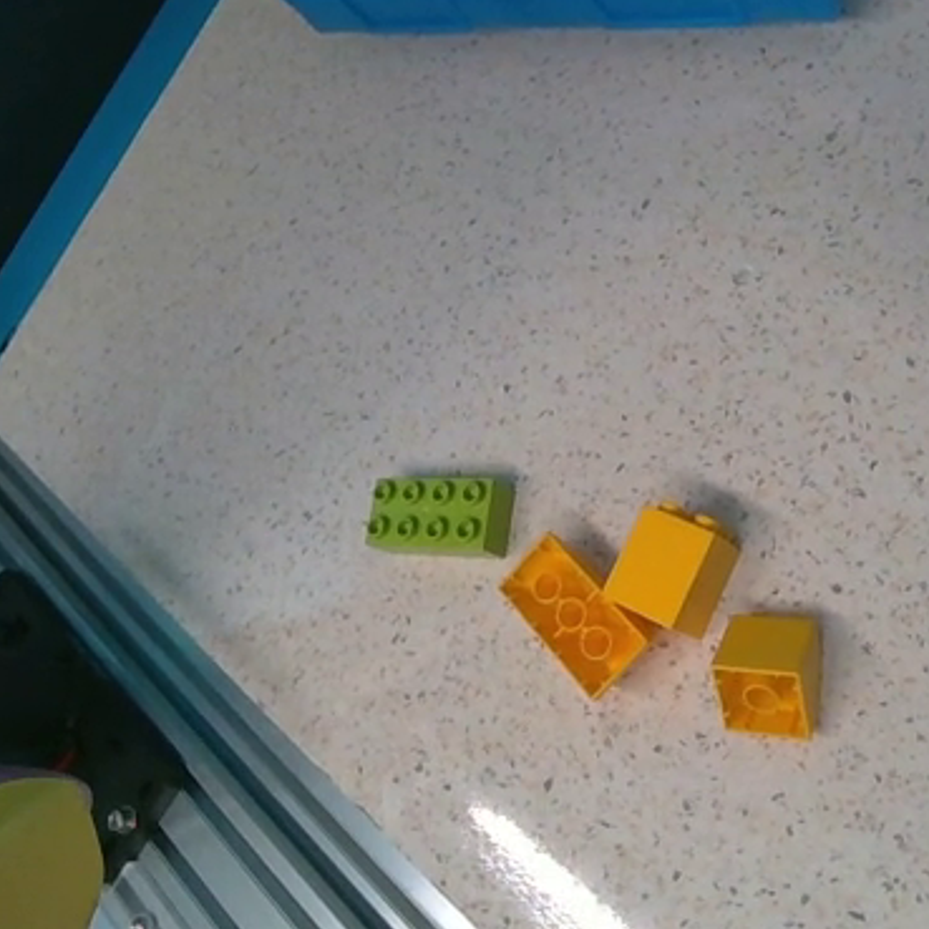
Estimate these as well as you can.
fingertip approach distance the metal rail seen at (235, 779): 28 cm
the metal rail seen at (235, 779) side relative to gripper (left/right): left
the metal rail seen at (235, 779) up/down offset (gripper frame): down: 27 cm
